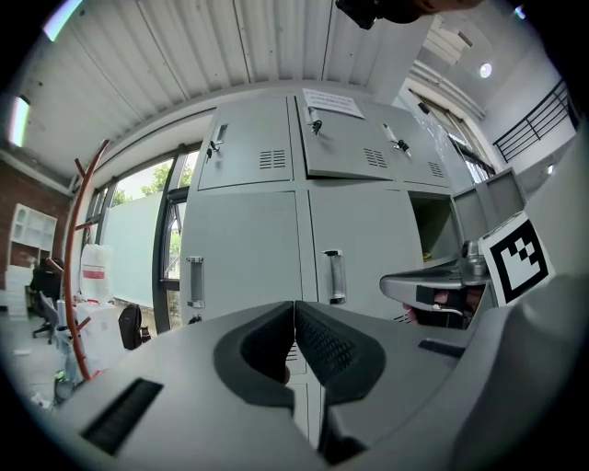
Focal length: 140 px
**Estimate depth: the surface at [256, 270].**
10.8 inches

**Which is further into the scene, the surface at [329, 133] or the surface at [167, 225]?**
The surface at [167, 225]

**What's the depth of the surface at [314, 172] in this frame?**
12.1 inches

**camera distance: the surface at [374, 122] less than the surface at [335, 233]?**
No

